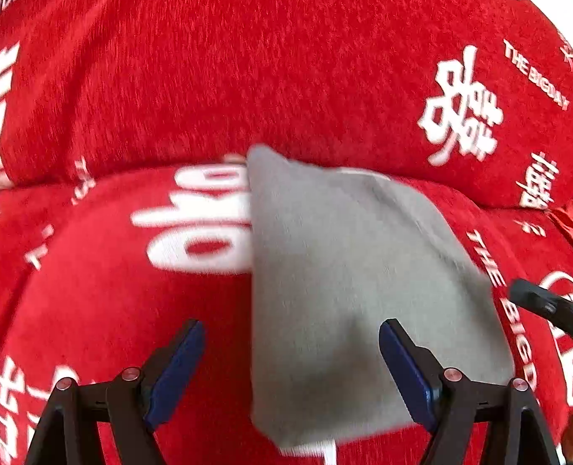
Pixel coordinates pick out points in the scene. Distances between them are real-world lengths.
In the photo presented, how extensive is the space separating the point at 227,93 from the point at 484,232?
427 mm

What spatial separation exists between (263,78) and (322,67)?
0.071 metres

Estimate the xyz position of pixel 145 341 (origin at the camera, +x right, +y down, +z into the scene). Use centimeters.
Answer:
(-11.1, 8.2, 16.6)

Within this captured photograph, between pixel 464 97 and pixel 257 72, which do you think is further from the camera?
pixel 464 97

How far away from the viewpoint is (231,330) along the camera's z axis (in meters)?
0.184

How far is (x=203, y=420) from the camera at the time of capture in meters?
0.132

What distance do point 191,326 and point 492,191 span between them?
0.561m

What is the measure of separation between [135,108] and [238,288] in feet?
0.845

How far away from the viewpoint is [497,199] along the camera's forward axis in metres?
0.410

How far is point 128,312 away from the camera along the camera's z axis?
0.593 ft

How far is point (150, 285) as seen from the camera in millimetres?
203

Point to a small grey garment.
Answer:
(356, 284)

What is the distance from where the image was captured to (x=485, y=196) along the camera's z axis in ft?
1.337

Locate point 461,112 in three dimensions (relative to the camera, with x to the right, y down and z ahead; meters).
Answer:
(0.259, -0.187, 0.292)

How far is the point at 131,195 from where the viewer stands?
0.965ft

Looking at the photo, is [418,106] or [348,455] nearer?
[348,455]

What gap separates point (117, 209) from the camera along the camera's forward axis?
0.274 meters

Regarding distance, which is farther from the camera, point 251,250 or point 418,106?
point 418,106

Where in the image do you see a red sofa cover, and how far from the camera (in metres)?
[189,92], 0.256 metres
